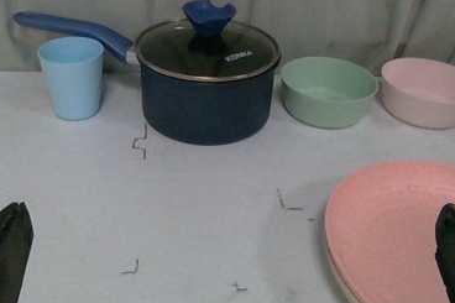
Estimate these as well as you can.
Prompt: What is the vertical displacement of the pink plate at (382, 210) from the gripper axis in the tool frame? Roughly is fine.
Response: 10 inches down

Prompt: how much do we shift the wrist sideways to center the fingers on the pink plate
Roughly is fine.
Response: 7 inches to the right

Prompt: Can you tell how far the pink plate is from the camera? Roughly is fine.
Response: 18 inches

